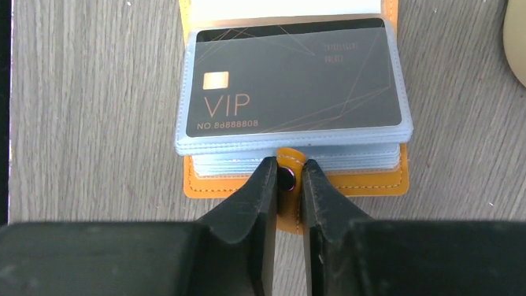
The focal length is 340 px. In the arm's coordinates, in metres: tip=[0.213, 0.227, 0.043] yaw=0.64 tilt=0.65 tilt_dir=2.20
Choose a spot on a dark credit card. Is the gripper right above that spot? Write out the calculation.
Dark credit card: pixel (288, 77)
Spot straight below the gripper: (288, 145)
Offset right in the image ≈ 0.001 m
Offset up in the image ≈ 0.038 m
Image right, in the arm's axes = (cos(yaw), sin(yaw)) = (cos(0.64), sin(0.64)) = (0.802, 0.597)
Image up, in the arm's axes = (-sin(yaw), cos(yaw)) = (-0.597, 0.802)
Move = offset right * image right + offset up * image up = 0.001 * (0.802, 0.597) + 0.038 * (-0.597, 0.802) = (-0.022, 0.031) m
New position = tip + move = (0.213, 0.227) + (-0.022, 0.031) = (0.191, 0.258) m
Distance to move = sqrt((-0.022)^2 + 0.031^2) = 0.038 m
Lined up (within 0.02 m)? 0.038 >= 0.02, so no
